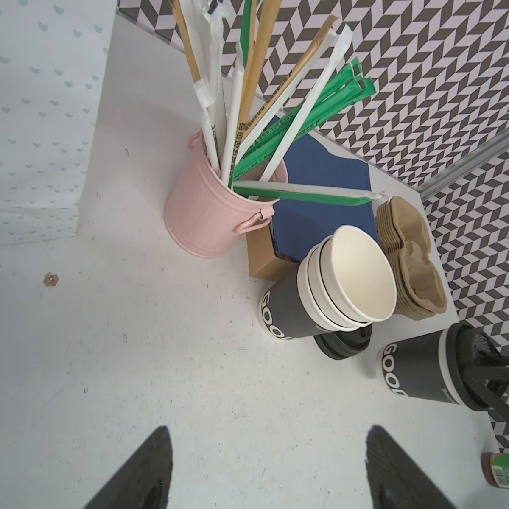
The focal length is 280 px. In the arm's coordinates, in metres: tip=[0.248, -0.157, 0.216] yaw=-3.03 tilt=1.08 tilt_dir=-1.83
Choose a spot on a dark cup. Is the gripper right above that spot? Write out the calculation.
Dark cup: pixel (414, 374)
Spot straight below the gripper: (125, 437)
Gap right in the picture ≈ 0.291 m
Gap up in the picture ≈ 0.063 m
Picture right, in the arm's axes = (cos(yaw), sin(yaw)) = (cos(-3.03), sin(-3.03)) = (-0.994, -0.111)
Picture up, in the arm's axes = (-sin(yaw), cos(yaw)) = (0.111, -0.994)
Move = gap right · picture right + gap up · picture up = 0.291 · (-0.994, -0.111) + 0.063 · (0.111, -0.994) = (-0.282, -0.095) m
New position = tip + move = (0.248, -0.157) + (-0.282, -0.095) = (-0.034, -0.252) m
Length of the move = √((-0.282)² + (-0.095)²) = 0.298 m
Lined up (within 0.02 m)? 0.298 ≥ 0.02, so no
